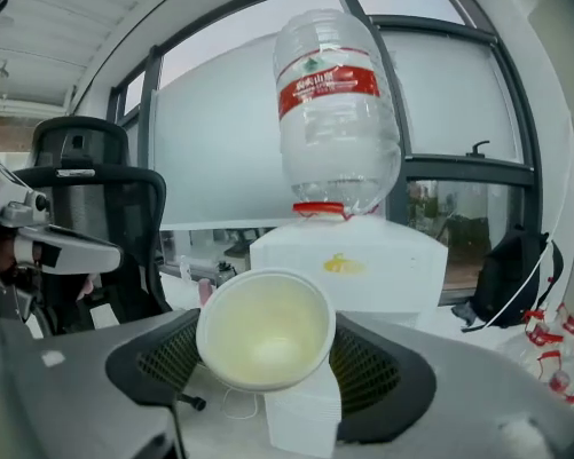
Need the farther of the surface at (350, 182) and the surface at (421, 212) from the camera.
the surface at (421, 212)
does the dispenser seen at (355, 269) exceed 30 cm in distance from the camera
no
How far is the cup seen at (266, 331) from where the picture was taken? Use centimetres. Roughly is fine.
9 cm
i need the depth for the surface at (332, 175)
Use centimetres. Roughly is fine.
27 cm
